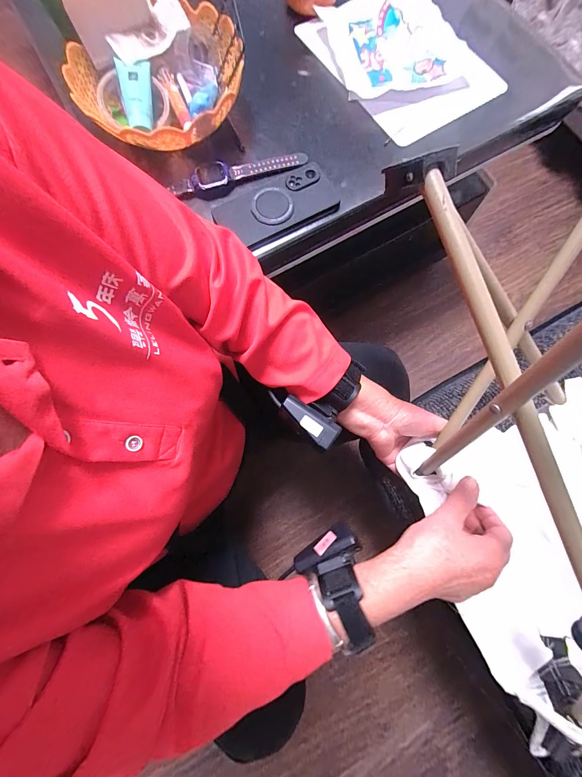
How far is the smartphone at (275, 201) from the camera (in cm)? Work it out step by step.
Edges: (217, 224), (323, 173)
True span across the view: about 15.9 cm
Span in pixels = sqrt((323 - 217)^2 + (224 - 173)^2) = 118 px
Focal length: about 300 px
Depth = focal length * true span / span in pixels = 300 * 15.9 / 118 = 40.4 cm
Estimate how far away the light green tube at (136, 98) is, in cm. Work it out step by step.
Edges: (141, 61), (146, 131)
True span across the view: about 9.0 cm
Span in pixels = sqrt((146 - 141)^2 + (131 - 61)^2) = 70 px
Depth = focal length * true span / span in pixels = 300 * 9.0 / 70 = 38.6 cm
